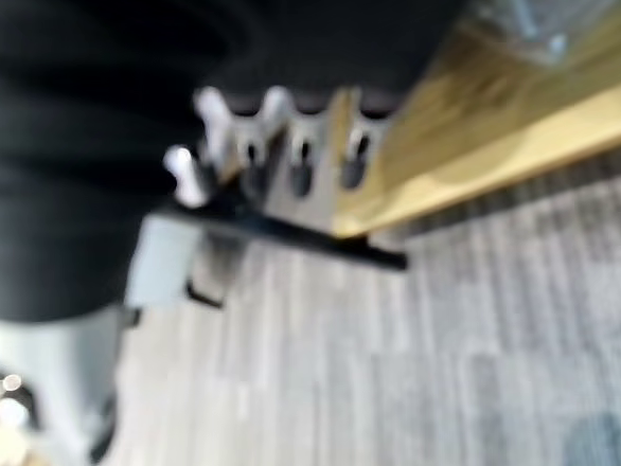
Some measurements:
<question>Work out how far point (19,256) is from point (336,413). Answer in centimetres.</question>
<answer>It comes to 59.5 cm.</answer>
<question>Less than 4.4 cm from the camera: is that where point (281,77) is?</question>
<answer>no</answer>
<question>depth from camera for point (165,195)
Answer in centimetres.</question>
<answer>7.7 cm, roughly.</answer>
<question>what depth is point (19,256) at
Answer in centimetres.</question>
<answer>Its depth is about 7.1 cm.</answer>
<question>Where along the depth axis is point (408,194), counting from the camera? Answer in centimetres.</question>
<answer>Close to 36.1 cm.</answer>
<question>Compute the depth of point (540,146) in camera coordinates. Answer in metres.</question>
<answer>That's 0.260 m.</answer>
